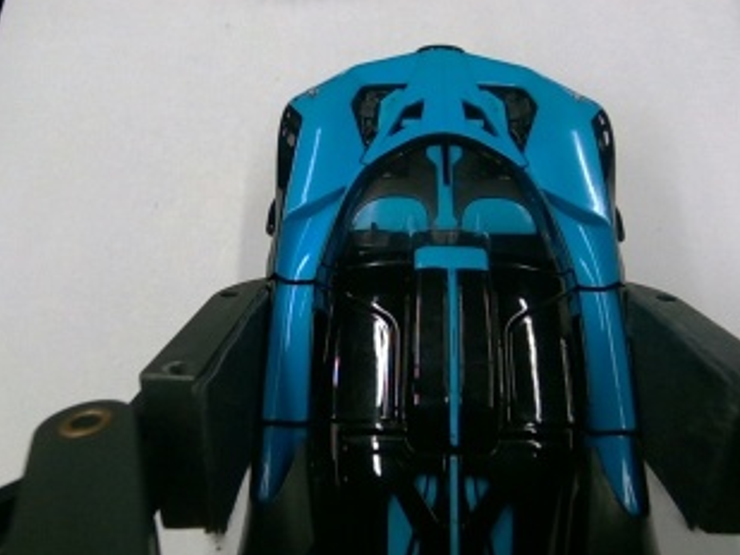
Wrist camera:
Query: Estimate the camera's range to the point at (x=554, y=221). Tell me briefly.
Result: Looking through the camera, the point at (x=554, y=221) is about 8.2 centimetres away.
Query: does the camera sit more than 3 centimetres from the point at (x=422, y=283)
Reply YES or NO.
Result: YES
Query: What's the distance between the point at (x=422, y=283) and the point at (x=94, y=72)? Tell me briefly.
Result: The estimated distance from the point at (x=94, y=72) to the point at (x=422, y=283) is 12.1 centimetres.
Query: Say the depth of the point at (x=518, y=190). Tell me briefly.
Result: In this image, the depth of the point at (x=518, y=190) is roughly 8.5 centimetres.
